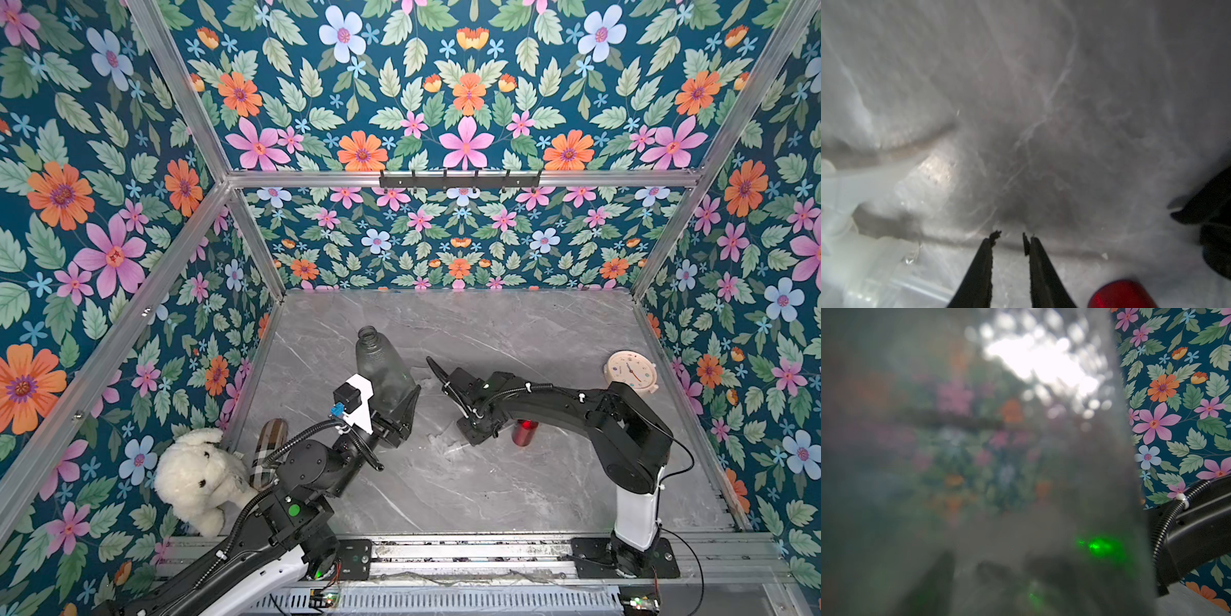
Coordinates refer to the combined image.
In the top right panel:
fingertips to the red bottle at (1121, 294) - 0.091m
